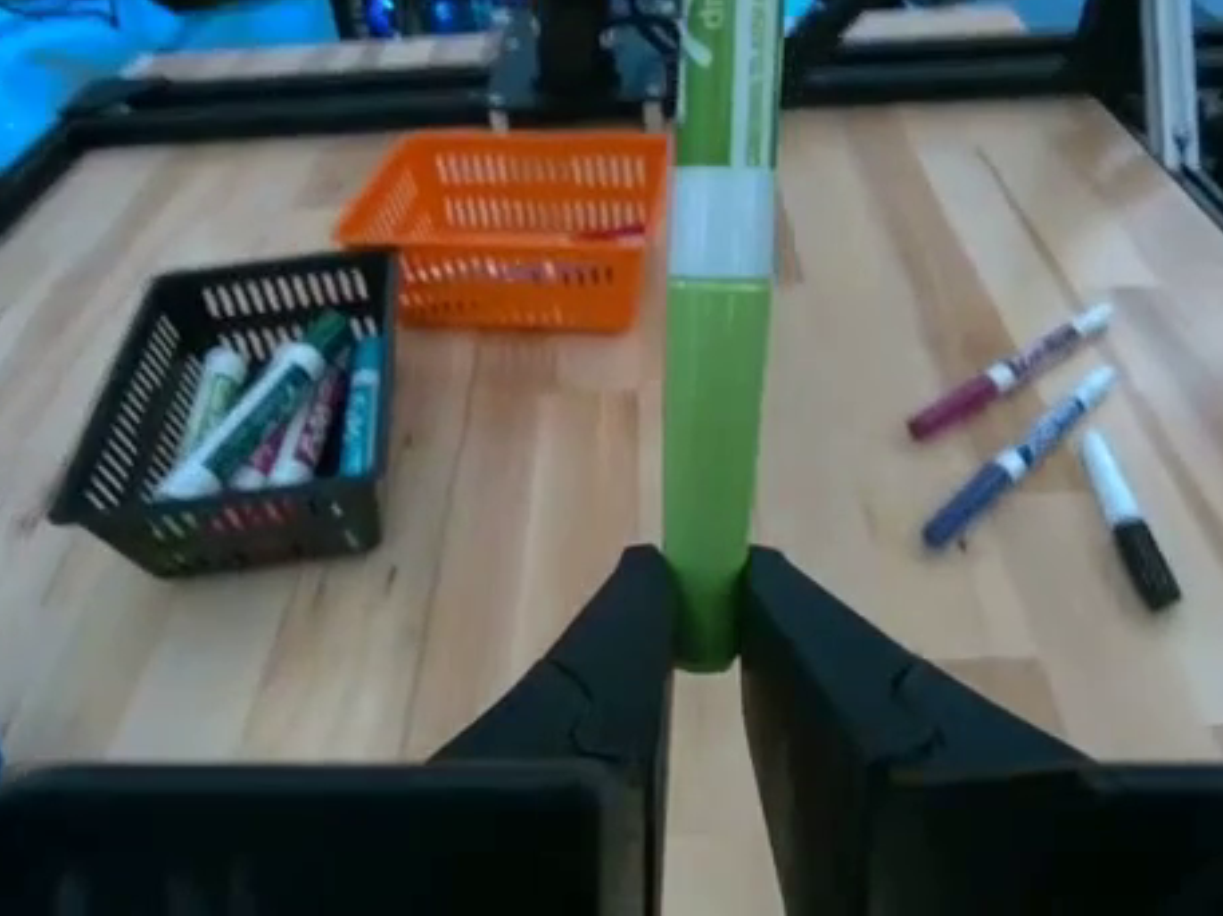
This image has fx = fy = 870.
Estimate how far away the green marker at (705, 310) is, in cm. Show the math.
Physical size: about 1.1 cm
Opposite edges: (668, 309), (773, 313)
Apparent size = sqrt((773 - 668)^2 + (313 - 309)^2) = 105 px
Depth = focal length * physical size / apparent size = 870 * 1.1 / 105 = 9.1 cm
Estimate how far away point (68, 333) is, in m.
0.459
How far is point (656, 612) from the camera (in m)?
0.086
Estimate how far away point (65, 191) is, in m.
0.584
